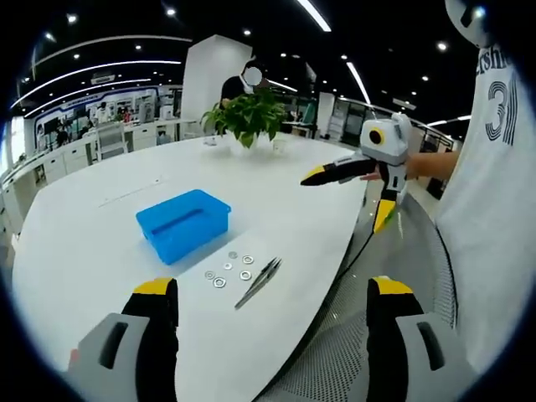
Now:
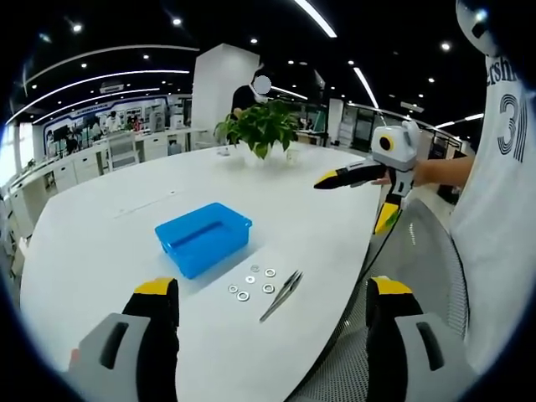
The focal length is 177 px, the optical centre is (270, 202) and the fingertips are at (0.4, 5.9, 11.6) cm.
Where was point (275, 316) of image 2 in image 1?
[251, 304]
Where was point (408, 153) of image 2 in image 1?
[399, 147]
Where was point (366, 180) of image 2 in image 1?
[355, 175]
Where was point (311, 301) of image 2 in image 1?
[289, 290]
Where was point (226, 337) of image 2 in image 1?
[201, 324]
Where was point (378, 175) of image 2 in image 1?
[367, 170]
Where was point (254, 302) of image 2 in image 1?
[230, 289]
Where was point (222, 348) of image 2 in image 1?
[196, 336]
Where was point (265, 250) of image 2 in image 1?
[245, 237]
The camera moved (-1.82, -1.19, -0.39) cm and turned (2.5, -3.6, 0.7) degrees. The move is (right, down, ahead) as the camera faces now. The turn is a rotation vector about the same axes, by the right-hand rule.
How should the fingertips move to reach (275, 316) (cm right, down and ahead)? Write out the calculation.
Same point in image 1: (251, 304)
Lens distortion: too large to triangulate
Depth ≈ 22.1 cm
Right of the camera ≈ 0.7 cm
Down from the camera ≈ 16.8 cm
From the fingertips = (right, down, depth) − fingertips = (0.7, 16.8, 22.1) − (0.4, 5.9, 11.6) = (0.3, 10.9, 10.5) cm
Would closing now pinch that exact spot? no
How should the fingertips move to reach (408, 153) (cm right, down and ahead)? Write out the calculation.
Same point in image 1: (399, 147)
Lens distortion: too large to triangulate
Depth ≈ 20.4 cm
Right of the camera ≈ 21.2 cm
Down from the camera ≈ -7.5 cm
From the fingertips = (right, down, depth) − fingertips = (21.2, -7.5, 20.4) − (0.4, 5.9, 11.6) = (20.8, -13.4, 8.8) cm
Would closing now pinch that exact spot? no
